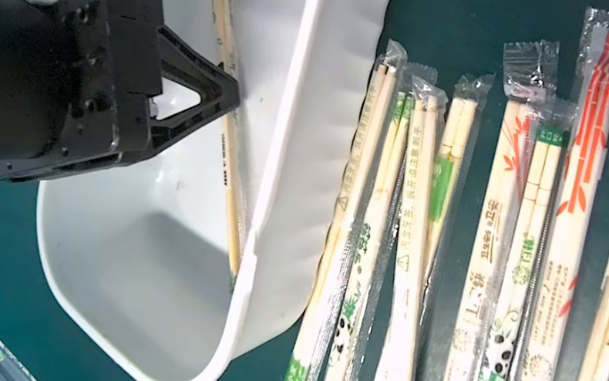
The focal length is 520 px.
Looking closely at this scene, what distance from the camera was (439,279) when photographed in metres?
0.232

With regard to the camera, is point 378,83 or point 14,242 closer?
point 378,83

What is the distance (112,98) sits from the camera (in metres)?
0.197

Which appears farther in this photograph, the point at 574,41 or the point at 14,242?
the point at 14,242

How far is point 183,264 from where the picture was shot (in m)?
0.334

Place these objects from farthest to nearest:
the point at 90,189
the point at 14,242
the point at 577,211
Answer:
1. the point at 14,242
2. the point at 90,189
3. the point at 577,211

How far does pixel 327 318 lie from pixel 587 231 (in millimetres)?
138

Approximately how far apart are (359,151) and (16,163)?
138 millimetres

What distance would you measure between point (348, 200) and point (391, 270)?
0.040 metres

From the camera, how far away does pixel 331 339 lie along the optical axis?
10.78 inches

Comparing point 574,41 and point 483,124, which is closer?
point 574,41

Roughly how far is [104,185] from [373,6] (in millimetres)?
196

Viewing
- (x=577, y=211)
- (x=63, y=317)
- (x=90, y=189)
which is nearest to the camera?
(x=577, y=211)

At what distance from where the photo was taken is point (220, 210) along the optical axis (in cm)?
32.6

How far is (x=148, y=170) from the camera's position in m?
0.355

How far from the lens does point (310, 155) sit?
0.741 feet

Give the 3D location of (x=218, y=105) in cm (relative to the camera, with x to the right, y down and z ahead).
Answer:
(-3.8, -4.0, 26.8)

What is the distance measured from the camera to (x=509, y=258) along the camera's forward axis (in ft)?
0.679

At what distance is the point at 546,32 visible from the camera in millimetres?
195

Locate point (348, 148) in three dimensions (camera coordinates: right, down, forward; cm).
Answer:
(2.4, -2.0, 25.7)

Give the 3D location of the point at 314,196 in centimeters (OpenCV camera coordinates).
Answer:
(0.7, 0.2, 24.3)

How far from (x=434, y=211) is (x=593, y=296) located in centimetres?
7.5

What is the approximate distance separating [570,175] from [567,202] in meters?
0.010
